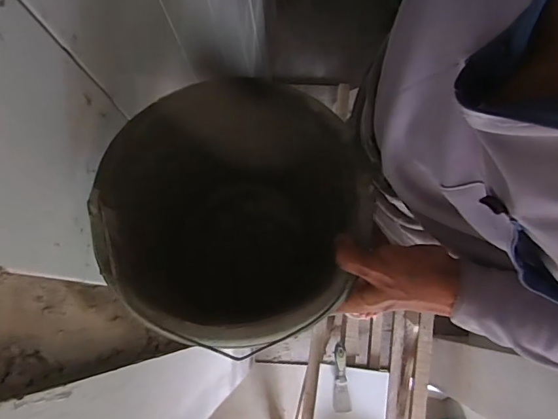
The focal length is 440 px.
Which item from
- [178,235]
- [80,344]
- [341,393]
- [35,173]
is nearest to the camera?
[35,173]

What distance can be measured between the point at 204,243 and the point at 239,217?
0.180 ft

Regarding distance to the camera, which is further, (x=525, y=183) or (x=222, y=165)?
(x=222, y=165)

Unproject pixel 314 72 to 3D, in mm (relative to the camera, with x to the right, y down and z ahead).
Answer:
(188, -723, 2307)

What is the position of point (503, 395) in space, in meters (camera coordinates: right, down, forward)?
(0.523, 0.432, 1.004)

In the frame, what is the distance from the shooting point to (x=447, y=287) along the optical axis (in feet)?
1.114

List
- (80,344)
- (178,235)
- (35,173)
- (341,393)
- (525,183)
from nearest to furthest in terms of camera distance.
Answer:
1. (525,183)
2. (35,173)
3. (80,344)
4. (178,235)
5. (341,393)

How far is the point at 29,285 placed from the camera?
38.3 centimetres

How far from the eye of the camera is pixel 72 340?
45.3 centimetres

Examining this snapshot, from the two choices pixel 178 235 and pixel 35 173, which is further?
pixel 178 235

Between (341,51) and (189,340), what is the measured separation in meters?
2.174

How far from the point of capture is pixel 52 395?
38.1 centimetres

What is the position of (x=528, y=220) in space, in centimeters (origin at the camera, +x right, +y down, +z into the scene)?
(13.8, 0.6, 23.8)

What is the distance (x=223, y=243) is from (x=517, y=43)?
402 mm

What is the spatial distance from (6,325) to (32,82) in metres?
0.196

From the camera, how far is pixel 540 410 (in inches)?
33.09

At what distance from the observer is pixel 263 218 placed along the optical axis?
22.13 inches

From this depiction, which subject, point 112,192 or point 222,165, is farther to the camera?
point 222,165

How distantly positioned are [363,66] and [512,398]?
174.9cm

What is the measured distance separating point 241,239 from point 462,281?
0.283 m

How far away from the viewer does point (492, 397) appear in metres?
1.051

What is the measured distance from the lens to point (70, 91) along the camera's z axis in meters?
0.407

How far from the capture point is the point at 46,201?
380 mm
